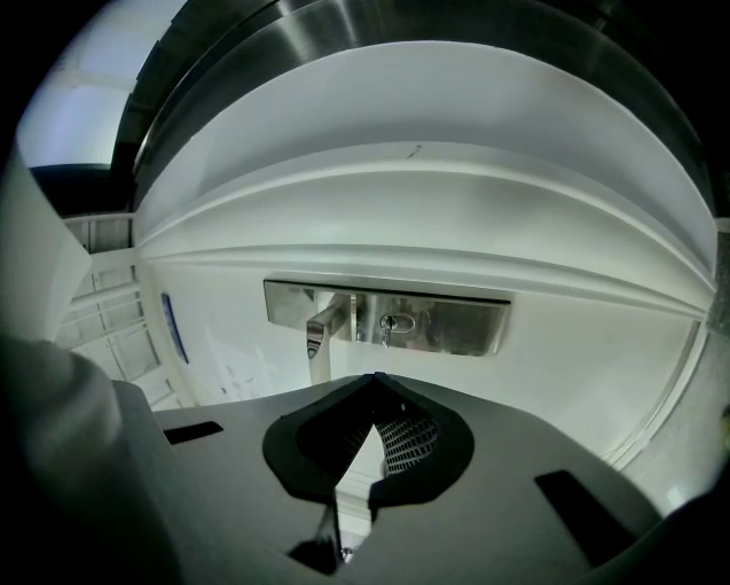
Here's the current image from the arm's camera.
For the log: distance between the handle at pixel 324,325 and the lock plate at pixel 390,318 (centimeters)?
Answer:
They're about 7.3 cm apart.
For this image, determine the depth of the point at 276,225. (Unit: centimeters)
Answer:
Maybe 17.1 cm.
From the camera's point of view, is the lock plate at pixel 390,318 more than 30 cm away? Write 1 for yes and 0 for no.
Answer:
0
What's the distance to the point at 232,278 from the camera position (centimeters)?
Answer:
Roughly 27.4 cm.
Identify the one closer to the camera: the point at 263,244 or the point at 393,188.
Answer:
The point at 393,188 is closest.
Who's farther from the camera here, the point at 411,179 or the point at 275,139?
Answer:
Farther: the point at 275,139
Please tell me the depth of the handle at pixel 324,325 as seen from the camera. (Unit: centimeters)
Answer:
16.8 cm from the camera.
